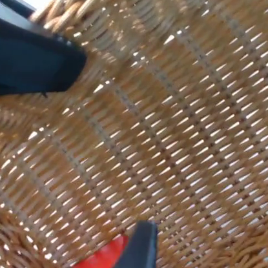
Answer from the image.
**Question:** Along the viewing direction, how far away is pixel (61, 39)?
[A] 18.1 centimeters
[B] 34.3 centimeters
**Answer:** [A]

**Question:** How far off is pixel (59, 11) from whoever took this picture?
[A] 25.2 centimeters
[B] 17.8 centimeters
**Answer:** [B]

**Question:** What is the distance between pixel (63, 44) and pixel (10, 21), measured point to point?
[A] 5.0 centimeters
[B] 8.5 centimeters
[C] 2.9 centimeters
**Answer:** [C]

**Question:** what depth is pixel (32, 57) at
[A] 17.5 centimeters
[B] 25.4 centimeters
**Answer:** [A]

**Question:** what's the real distance pixel (12, 67) to pixel (61, 39)
[A] 4.8 centimeters
[B] 9.2 centimeters
[C] 2.5 centimeters
**Answer:** [C]

**Question:** What's the z-distance of pixel (12, 67) from the camera?
[A] 17.3 centimeters
[B] 31.1 centimeters
[C] 99.7 centimeters
[D] 55.6 centimeters
**Answer:** [A]

